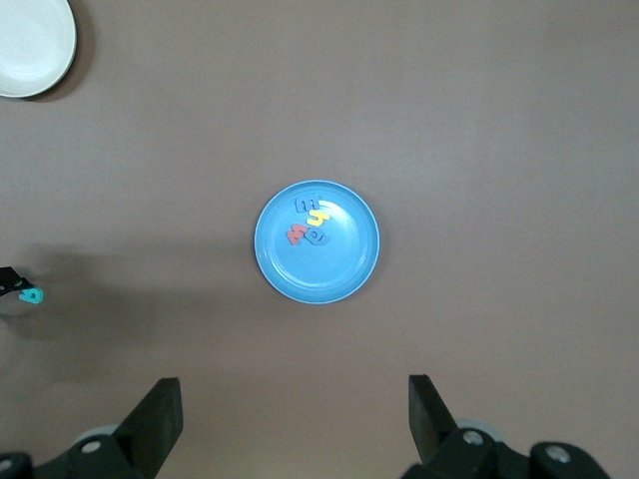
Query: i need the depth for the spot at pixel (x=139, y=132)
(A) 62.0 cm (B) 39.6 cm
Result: (A) 62.0 cm
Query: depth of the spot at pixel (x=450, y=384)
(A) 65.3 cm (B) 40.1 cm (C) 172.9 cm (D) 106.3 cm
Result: (A) 65.3 cm
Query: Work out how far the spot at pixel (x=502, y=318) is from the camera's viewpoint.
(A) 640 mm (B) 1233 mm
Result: (A) 640 mm
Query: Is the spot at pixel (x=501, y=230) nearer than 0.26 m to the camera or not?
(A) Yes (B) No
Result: (B) No
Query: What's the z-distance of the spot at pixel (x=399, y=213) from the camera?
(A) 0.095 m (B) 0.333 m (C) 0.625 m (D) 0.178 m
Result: (C) 0.625 m
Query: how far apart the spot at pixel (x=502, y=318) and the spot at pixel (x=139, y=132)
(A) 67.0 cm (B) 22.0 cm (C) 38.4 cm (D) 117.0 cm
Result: (A) 67.0 cm
